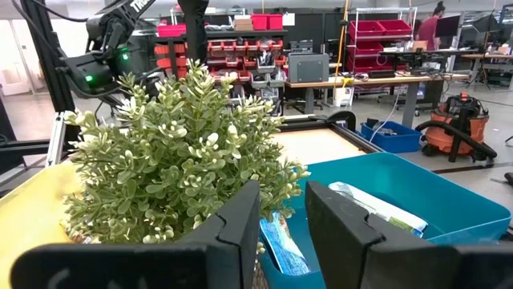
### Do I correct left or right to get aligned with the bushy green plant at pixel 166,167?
Left.

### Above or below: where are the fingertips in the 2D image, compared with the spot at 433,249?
Above.

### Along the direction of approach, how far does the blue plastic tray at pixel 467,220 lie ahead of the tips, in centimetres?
Approx. 15.5 cm.

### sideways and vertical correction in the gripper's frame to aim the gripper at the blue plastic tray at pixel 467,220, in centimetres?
23.6 cm right; 13.2 cm down.

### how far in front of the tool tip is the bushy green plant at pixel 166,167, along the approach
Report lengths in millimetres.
Approx. 55 mm.

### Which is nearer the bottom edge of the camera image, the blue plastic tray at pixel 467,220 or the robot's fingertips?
The blue plastic tray at pixel 467,220.

